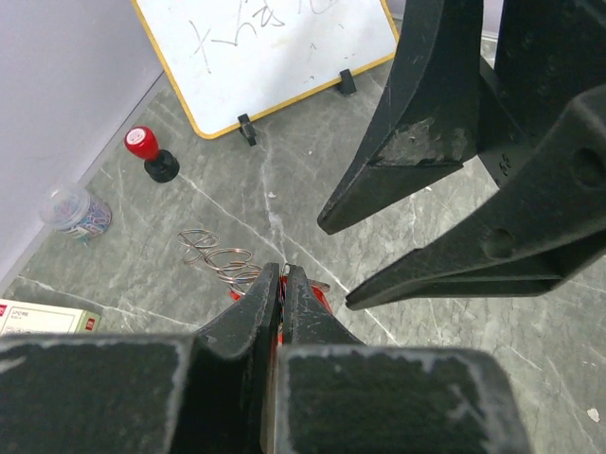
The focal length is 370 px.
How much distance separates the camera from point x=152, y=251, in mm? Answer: The camera is 455 mm from point x=152, y=251.
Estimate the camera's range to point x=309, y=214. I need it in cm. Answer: Estimated at 44.5 cm.
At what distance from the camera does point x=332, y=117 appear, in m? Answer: The camera is 0.499 m from point x=332, y=117.
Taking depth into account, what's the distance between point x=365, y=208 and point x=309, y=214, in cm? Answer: roughly 27.7 cm
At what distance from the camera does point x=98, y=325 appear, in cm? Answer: Approximately 42.3 cm.
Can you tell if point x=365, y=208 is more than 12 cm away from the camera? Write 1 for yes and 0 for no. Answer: 1
